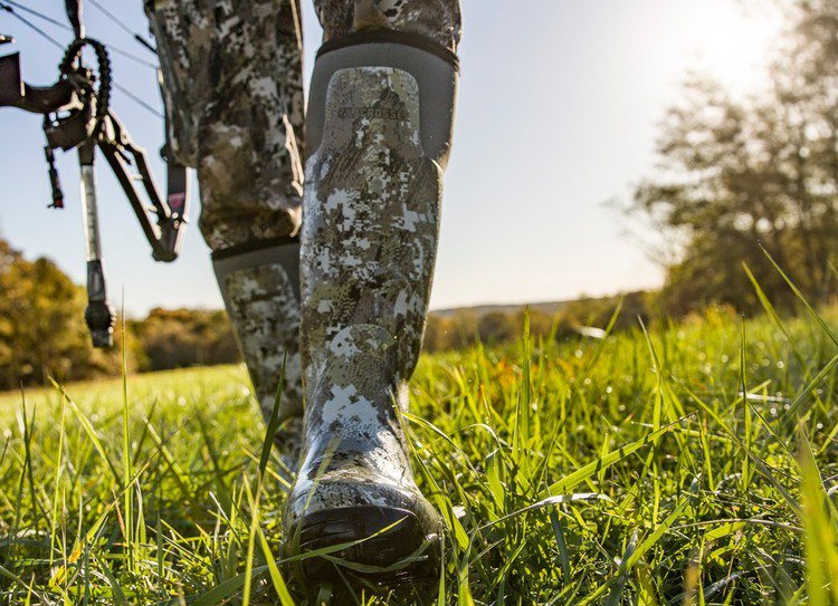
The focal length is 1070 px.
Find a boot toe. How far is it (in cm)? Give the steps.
Pixel: (367, 531)
Opposite edges: (286, 526), (440, 538)
Apparent span = sqrt((440 - 286)^2 + (538 - 526)^2) = 154 px
Real span: about 10.9 cm
Depth = focal length * real span / apparent span = 1070 * 10.9 / 154 = 75.7 cm
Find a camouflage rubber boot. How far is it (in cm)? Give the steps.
Pixel: (369, 294)
Opposite edges: (346, 570), (382, 30)
Apparent span = sqrt((382 - 346)^2 + (570 - 30)^2) = 541 px
Real span: about 46.4 cm
Depth = focal length * real span / apparent span = 1070 * 46.4 / 541 = 91.8 cm
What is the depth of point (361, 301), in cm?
90.4
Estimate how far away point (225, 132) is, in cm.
124.9
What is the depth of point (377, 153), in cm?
92.5
